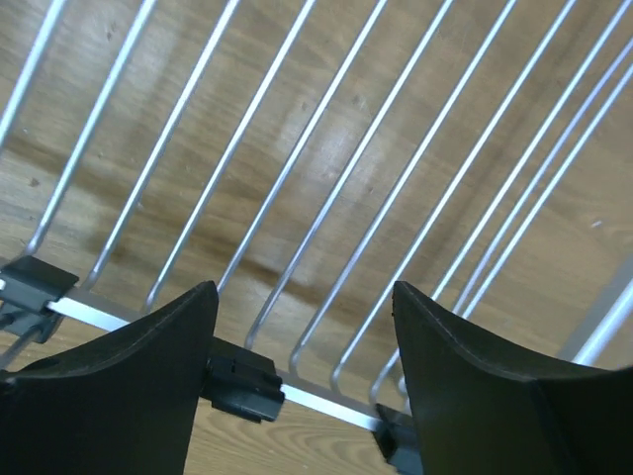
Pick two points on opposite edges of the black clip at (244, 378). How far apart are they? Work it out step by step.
Real span ≈ 2.3 cm
Edge pixels: (231, 412), (254, 353)
Span in pixels = √((254 - 231)² + (412 - 353)²) = 63 px
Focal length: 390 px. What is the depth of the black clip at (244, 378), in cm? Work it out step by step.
Distance = focal length · real span / span in pixels = 390 · 2.3 / 63 = 14.2 cm
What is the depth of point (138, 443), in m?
0.09
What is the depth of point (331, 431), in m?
0.26
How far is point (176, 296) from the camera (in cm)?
20.9
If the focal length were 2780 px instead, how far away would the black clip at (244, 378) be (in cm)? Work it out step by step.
Distance = focal length · real span / span in pixels = 2780 · 2.3 / 63 = 101.5 cm
